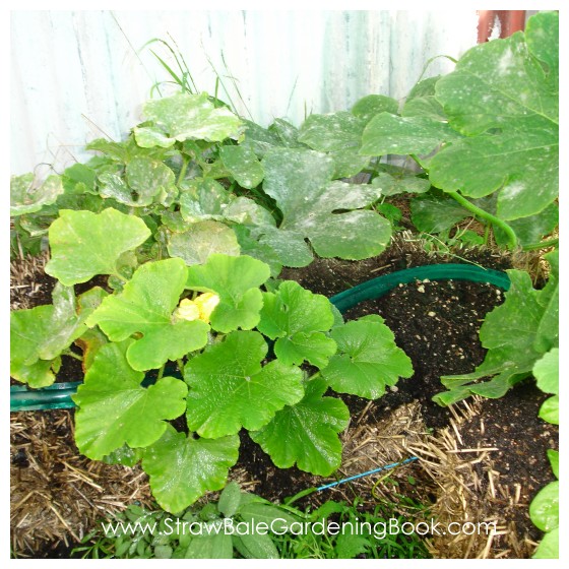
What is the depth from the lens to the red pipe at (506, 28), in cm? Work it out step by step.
Edge pixels: (477, 26), (524, 26)
Real size across the line of sight ≈ 15.7 cm
Size in the image = 524 − 477 = 47 px
Focal length ≈ 620 px
Depth = focal length × real size ÷ size in the image = 620 × 15.7 ÷ 47 = 207.1 cm
